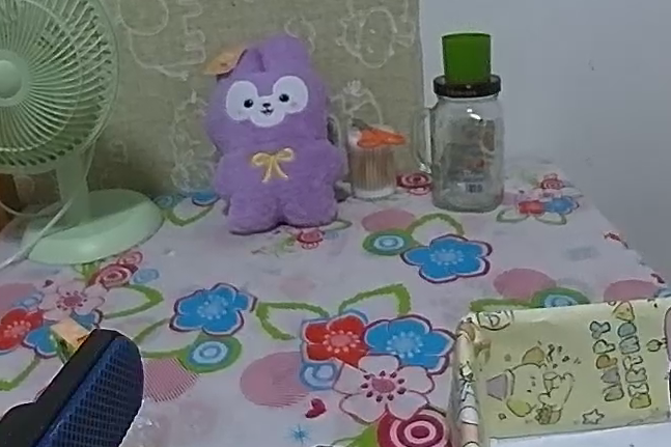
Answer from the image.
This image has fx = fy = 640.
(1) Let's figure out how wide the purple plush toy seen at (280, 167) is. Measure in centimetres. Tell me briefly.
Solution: 12.5 cm, roughly.
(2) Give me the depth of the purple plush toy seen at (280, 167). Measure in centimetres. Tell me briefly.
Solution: It's roughly 66.0 cm from the lens.
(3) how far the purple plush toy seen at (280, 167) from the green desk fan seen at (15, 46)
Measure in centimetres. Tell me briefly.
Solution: ~29.8 cm
